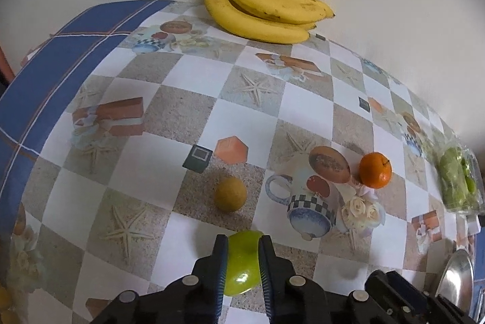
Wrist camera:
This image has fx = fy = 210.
### If you rotated the image a half turn, which side of the glossy lime-green fruit at (242, 263) would the bright orange at (375, 169) be on, left or right?
a) right
b) left
b

### Which way do you tap the bright orange at (375, 169), right or left in this view, to open the gap between it and the dull yellow-brown fruit at (229, 197)?
a) left
b) right
b

### Suppose the bright orange at (375, 169) were placed in the glossy lime-green fruit at (242, 263)'s spot. Would it appear larger in the camera image than it does now?
a) no
b) yes
b

### Pulled directly away from the camera, would the bright orange at (375, 169) lead the way ahead of the glossy lime-green fruit at (242, 263)?
a) no
b) yes
b

### Scanning the photo from top to bottom, do you reach the glossy lime-green fruit at (242, 263) before the bright orange at (375, 169)?
a) yes
b) no
b

